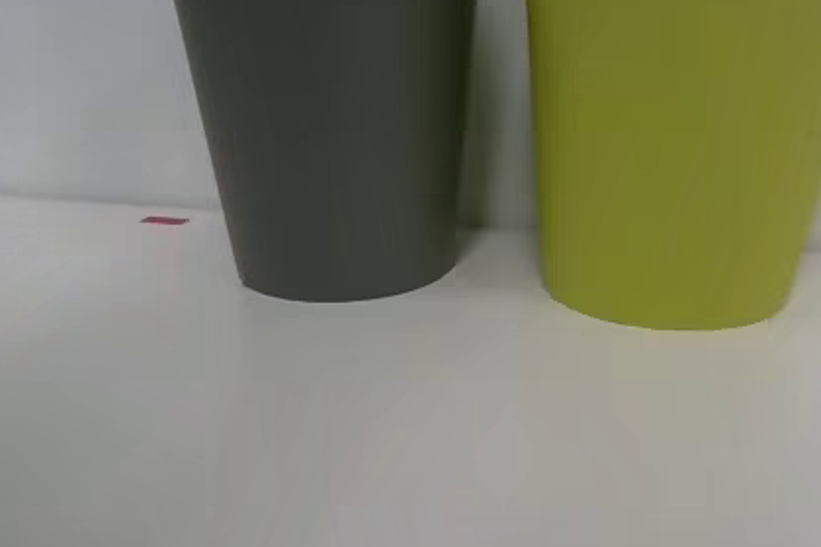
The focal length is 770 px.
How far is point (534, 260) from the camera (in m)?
0.563
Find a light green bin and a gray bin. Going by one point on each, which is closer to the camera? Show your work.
Light green bin: at (687, 86), depth ≈ 37.9 cm
Gray bin: at (327, 86), depth ≈ 43.1 cm
Comparison: 37.9 < 43.1
Closer: light green bin
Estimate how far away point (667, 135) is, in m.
0.394
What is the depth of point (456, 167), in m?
0.513
